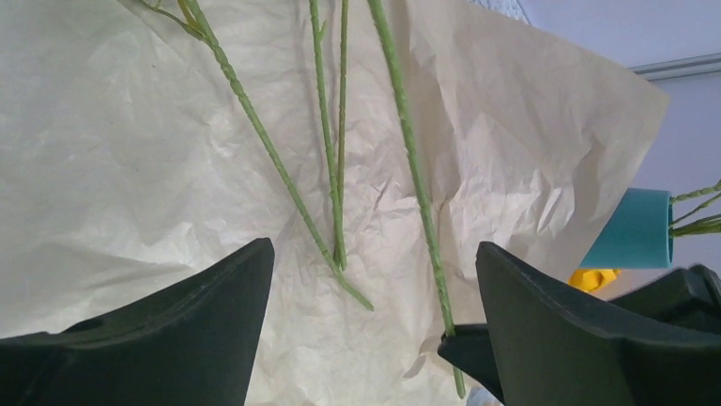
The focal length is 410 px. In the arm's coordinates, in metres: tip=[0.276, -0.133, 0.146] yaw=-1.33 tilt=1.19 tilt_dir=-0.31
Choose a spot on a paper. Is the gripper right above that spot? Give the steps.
Paper: at (132, 187)
Where the gripper would land: (194, 233)
Error right in the image ≈ -0.032 m
Error up in the image ≈ 0.025 m
Image right, in the arm's axes = (cos(yaw), sin(yaw)) = (cos(-1.33), sin(-1.33)) = (0.238, -0.971)
Image up, in the arm's axes = (-sin(yaw), cos(yaw)) = (0.971, 0.238)
Move = error right × image right + error up × image up = -0.032 × (0.238, -0.971) + 0.025 × (0.971, 0.238) = (0.017, 0.037) m
Target = tip + move = (0.276, -0.133) + (0.017, 0.037) = (0.293, -0.096) m
Length of the move = √(0.017² + 0.037²) = 0.041 m
Lined up (within 0.02 m)? 0.041 ≥ 0.02, so no
